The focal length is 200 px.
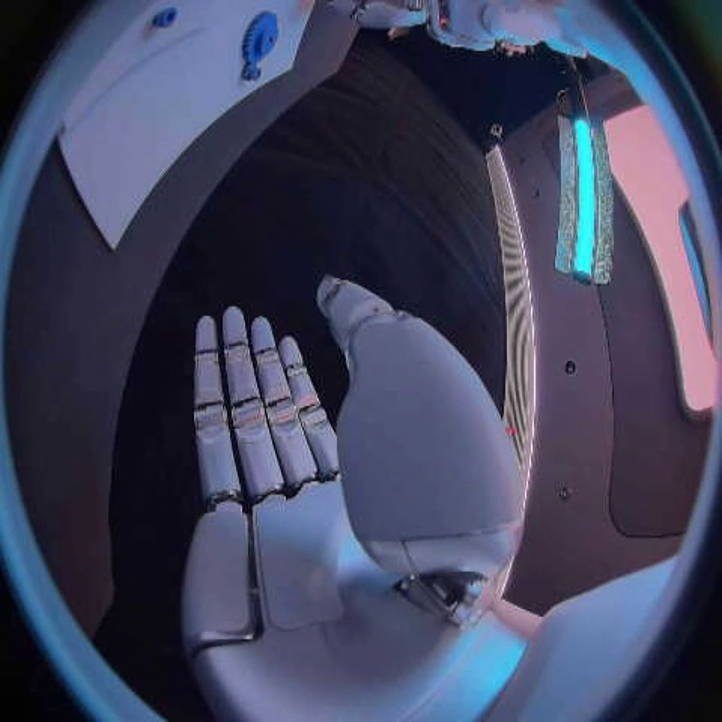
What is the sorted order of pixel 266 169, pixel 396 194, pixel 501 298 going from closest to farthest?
pixel 266 169 → pixel 396 194 → pixel 501 298

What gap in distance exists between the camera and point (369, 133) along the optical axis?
2.627 feet

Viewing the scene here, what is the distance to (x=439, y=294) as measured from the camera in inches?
34.91

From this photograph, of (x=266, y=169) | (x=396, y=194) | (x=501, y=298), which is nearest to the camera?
(x=266, y=169)

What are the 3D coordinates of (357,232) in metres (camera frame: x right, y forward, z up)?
(0.005, 0.722, 0.396)

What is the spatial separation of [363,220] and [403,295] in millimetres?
293

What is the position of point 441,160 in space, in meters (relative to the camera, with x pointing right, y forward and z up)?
(0.575, 1.044, 1.086)

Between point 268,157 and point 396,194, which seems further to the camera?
point 396,194

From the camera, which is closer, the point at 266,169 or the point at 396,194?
the point at 266,169

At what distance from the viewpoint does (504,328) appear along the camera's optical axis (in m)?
1.158

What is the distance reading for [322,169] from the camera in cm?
67.8

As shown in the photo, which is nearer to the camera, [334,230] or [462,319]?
[334,230]

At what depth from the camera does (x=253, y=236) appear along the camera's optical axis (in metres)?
0.555

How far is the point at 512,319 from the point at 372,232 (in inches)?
44.33

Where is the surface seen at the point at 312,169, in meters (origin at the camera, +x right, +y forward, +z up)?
(-0.173, 0.660, 0.610)

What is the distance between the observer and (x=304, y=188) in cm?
64.3

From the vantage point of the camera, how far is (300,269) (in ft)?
2.034

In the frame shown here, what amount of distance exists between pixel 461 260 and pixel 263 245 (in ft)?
3.209

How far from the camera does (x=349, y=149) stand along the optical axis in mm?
739

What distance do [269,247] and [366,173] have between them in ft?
1.739

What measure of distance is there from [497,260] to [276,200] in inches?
56.73

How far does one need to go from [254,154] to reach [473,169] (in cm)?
166.8

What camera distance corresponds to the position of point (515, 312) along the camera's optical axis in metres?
1.192
